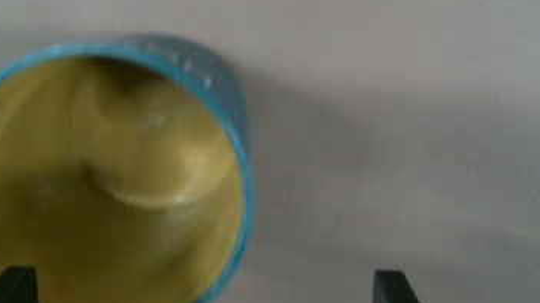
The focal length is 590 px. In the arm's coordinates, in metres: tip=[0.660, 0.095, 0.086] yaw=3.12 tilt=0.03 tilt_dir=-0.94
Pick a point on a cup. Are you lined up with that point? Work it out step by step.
Cup: pixel (91, 167)
Going straight down, the gripper lands at: (213, 273)
Offset right in the picture ≈ -0.058 m
Offset up in the picture ≈ 0.012 m
Picture right, in the arm's axes = (cos(yaw), sin(yaw)) = (cos(3.12), sin(3.12)) = (-1.000, 0.022)
Picture up, in the arm's axes = (-sin(yaw), cos(yaw)) = (-0.022, -1.000)
Move = offset right * picture right + offset up * picture up = -0.058 * (-1.000, 0.022) + 0.012 * (-0.022, -1.000) = (0.058, -0.013) m
Goal = tip + move = (0.660, 0.095) + (0.058, -0.013) = (0.718, 0.082) m
Length of the move = sqrt(0.058^2 + (-0.013)^2) = 0.059 m
Lined up (within 0.02 m)? 0.059 >= 0.02, so no
